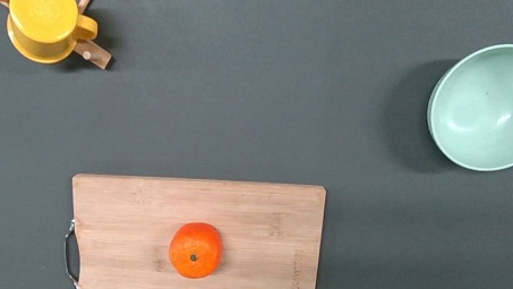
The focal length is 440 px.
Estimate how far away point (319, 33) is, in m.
0.518
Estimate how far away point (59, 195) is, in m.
0.605
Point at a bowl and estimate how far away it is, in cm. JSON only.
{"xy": [490, 117], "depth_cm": 51.5}
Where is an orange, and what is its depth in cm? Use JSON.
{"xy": [196, 245], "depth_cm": 53.2}
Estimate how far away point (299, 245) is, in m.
0.576
